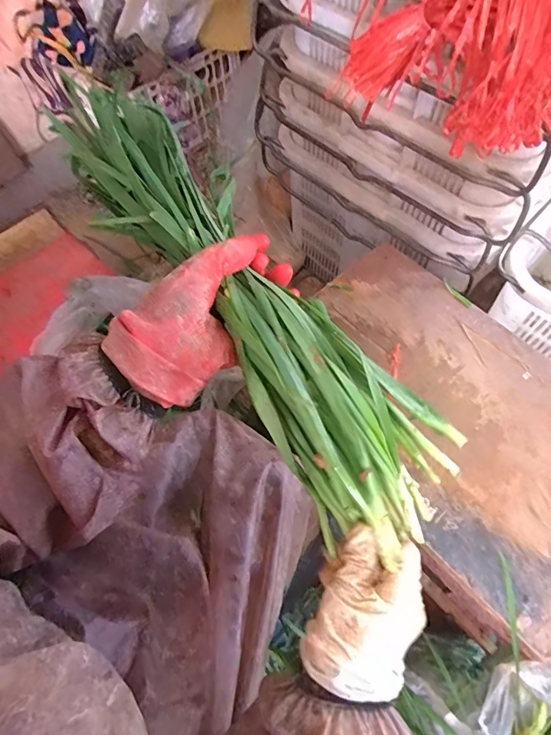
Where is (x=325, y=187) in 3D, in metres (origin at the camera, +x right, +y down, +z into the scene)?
(0.093, -0.338, 0.829)

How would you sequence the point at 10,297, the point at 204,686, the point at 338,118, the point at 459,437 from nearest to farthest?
the point at 204,686 → the point at 459,437 → the point at 338,118 → the point at 10,297

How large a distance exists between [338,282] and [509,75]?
0.339 meters

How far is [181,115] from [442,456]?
0.865 meters

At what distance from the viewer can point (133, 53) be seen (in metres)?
0.744

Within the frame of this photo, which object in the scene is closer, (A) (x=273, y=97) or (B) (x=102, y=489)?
(B) (x=102, y=489)

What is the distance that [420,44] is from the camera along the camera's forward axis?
49.1cm

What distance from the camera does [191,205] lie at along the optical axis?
0.330 metres

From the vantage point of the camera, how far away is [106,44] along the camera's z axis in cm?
74.7

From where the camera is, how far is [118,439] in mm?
279

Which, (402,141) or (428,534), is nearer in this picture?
(428,534)

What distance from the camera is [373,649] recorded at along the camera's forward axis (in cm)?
27.4

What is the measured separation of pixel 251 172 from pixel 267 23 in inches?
12.57

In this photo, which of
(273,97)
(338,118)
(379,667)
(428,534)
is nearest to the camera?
(379,667)

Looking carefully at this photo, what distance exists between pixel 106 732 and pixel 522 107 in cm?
55.7

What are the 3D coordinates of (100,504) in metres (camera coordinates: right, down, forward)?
(-0.115, 0.089, 0.289)

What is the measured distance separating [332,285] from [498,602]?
0.458 m

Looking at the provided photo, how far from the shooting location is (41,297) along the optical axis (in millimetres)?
1191

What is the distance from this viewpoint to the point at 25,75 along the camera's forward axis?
0.984 meters

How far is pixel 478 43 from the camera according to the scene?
1.355 feet

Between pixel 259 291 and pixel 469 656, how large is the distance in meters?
0.634

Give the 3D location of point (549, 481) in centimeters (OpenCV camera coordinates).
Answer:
(33.2, 13.8, 53.4)

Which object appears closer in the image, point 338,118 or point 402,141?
point 402,141
